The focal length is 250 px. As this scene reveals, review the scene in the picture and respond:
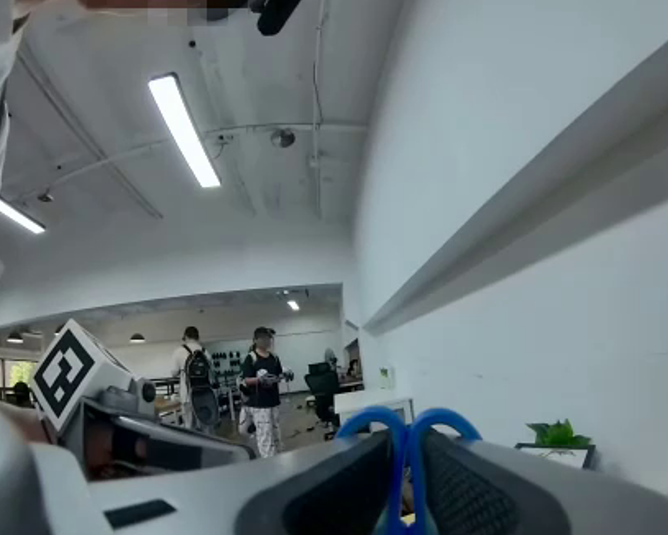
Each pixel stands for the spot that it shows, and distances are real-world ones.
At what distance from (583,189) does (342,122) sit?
7.397 feet

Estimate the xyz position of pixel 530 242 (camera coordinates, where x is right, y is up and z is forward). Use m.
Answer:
(0.552, 0.097, 0.571)

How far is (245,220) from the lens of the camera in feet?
12.544

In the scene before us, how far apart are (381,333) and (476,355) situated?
190.3 centimetres

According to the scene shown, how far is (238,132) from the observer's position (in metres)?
2.268

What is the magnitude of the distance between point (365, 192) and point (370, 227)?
419 millimetres

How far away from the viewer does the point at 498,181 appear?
51.9 cm

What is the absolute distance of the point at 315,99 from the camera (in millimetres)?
1920

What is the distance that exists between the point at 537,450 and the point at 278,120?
274.5cm

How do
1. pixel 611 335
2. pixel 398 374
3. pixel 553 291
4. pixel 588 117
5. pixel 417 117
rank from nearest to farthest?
pixel 588 117 → pixel 611 335 → pixel 553 291 → pixel 417 117 → pixel 398 374

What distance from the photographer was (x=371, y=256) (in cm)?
226.0

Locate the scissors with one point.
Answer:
[401,509]

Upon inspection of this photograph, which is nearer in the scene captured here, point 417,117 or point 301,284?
point 417,117

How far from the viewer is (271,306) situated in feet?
19.089

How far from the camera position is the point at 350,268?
359.1 cm

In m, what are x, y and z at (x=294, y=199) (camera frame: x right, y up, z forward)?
(-0.570, 0.961, 3.648)

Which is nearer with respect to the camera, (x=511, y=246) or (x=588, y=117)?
(x=588, y=117)

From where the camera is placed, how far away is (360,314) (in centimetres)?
331.1
